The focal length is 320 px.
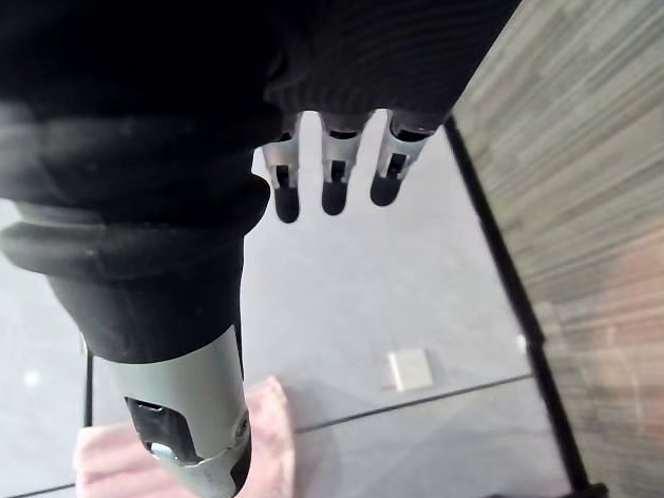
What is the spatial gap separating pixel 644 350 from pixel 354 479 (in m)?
0.627

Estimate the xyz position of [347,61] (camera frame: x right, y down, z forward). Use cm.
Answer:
(0.3, -4.0, 7.0)

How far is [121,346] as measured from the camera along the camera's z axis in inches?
2.32

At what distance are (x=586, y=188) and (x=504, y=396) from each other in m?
0.506

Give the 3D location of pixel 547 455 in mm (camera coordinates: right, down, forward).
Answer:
(503, 484, 745)

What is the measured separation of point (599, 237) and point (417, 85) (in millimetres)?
811

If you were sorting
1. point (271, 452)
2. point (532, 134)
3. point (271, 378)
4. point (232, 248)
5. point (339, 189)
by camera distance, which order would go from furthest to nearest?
point (532, 134) → point (271, 378) → point (271, 452) → point (339, 189) → point (232, 248)

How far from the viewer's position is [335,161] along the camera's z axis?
146mm

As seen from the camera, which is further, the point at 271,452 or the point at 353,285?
the point at 353,285

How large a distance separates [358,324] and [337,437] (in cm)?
24.3

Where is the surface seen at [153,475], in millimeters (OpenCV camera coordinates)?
(-299, 379, 512)

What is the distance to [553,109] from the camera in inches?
29.54

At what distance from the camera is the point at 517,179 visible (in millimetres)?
864

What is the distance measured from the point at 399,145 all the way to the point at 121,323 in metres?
0.120

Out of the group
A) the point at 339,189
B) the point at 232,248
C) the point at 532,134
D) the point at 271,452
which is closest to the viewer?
the point at 232,248

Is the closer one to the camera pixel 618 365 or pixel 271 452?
pixel 271 452

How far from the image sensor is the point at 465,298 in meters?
0.851

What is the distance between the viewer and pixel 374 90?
0.275 feet

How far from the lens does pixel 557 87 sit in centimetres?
73.4

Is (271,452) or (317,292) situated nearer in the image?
(271,452)

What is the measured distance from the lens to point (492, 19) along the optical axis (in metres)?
0.069

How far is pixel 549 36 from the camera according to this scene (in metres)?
0.737

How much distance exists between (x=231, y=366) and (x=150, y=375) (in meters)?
0.019
